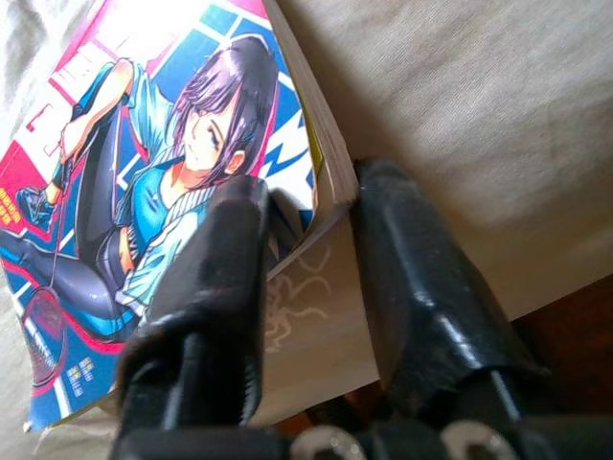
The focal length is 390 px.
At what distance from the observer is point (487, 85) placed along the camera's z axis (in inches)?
3.55

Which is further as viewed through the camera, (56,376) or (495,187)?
(56,376)

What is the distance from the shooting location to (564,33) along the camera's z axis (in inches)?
3.24

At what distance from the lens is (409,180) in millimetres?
87

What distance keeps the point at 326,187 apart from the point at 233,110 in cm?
4.6

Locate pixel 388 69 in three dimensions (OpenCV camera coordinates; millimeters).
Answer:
(22, -40, 97)

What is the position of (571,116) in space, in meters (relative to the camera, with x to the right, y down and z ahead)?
(0.061, -0.025, 0.085)

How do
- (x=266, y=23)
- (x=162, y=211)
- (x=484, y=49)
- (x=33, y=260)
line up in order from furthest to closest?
(x=33, y=260) → (x=162, y=211) → (x=266, y=23) → (x=484, y=49)

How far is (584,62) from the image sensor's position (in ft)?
0.267

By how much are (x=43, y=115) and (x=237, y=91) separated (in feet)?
0.428

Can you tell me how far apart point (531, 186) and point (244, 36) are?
0.295 ft

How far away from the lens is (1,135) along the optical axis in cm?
19.3

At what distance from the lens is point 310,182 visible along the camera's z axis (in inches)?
3.71

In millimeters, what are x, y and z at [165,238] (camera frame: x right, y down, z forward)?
(-47, 4, 130)

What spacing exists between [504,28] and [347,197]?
2.10 inches

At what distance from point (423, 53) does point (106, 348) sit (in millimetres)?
142

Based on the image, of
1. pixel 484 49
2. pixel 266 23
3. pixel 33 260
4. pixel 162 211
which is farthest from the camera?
pixel 33 260

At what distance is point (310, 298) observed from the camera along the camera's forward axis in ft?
0.345

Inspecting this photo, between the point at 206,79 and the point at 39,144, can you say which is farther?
the point at 39,144

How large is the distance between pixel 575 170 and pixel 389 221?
0.171ft

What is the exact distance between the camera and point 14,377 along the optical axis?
7.94 inches

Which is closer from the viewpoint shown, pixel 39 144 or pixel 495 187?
pixel 495 187

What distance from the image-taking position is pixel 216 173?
0.119 meters
